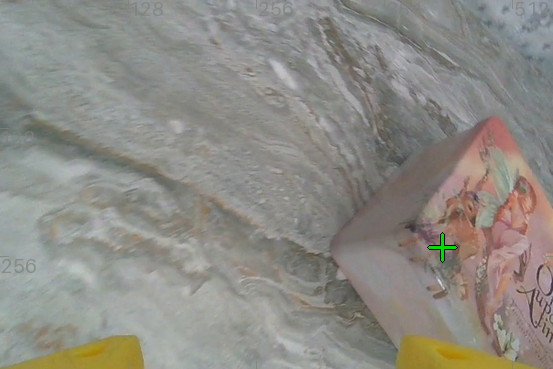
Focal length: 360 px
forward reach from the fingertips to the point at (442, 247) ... 140 millimetres
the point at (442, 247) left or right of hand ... right
